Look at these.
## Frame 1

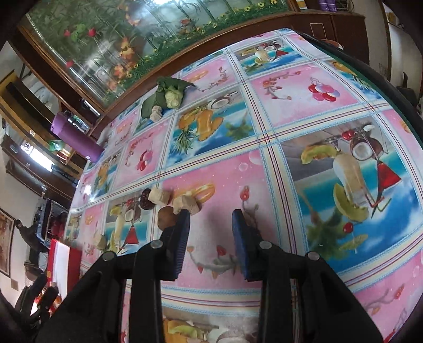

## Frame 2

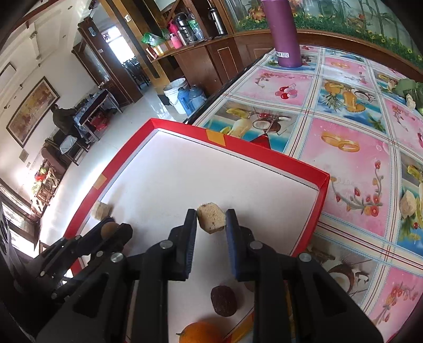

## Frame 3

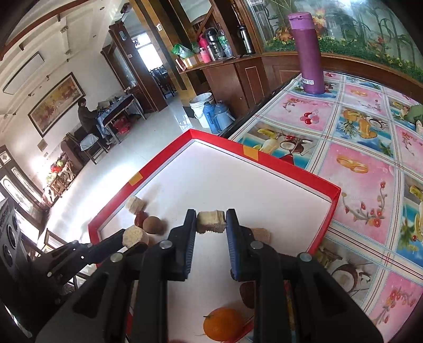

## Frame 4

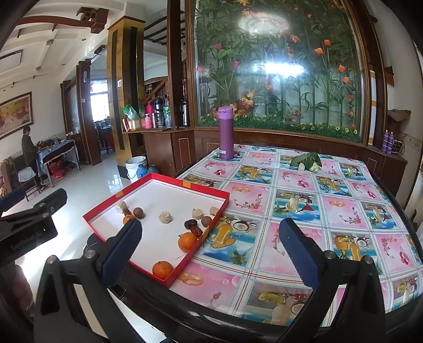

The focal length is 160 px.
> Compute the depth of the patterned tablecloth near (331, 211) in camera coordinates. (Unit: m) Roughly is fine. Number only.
0.32
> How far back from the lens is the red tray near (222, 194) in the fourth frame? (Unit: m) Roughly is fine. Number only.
0.40
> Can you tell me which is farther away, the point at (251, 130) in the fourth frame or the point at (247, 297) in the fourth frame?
point at (251, 130) in the fourth frame
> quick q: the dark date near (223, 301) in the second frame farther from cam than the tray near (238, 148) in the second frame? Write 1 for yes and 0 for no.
0
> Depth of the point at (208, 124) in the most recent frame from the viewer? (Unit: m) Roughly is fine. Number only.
1.62
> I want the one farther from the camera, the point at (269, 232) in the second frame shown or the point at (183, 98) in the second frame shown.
point at (183, 98) in the second frame shown
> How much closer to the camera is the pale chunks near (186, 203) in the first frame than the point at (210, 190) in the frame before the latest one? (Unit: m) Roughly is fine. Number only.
0.07
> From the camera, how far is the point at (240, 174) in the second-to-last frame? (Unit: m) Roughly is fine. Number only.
0.22
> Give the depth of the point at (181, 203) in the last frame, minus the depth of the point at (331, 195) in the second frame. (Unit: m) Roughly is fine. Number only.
0.27
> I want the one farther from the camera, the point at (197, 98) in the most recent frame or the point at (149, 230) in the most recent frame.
point at (197, 98) in the most recent frame
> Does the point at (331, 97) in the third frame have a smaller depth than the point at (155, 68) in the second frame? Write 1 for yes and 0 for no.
1
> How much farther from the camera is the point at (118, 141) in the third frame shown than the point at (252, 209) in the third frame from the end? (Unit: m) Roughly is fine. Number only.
2.90
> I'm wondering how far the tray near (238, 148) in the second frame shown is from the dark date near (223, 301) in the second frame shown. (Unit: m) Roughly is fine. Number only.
0.14
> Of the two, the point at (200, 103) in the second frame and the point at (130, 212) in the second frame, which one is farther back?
point at (200, 103) in the second frame
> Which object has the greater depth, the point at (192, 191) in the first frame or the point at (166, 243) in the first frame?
point at (192, 191) in the first frame
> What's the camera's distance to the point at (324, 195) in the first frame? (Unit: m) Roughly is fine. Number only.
0.10
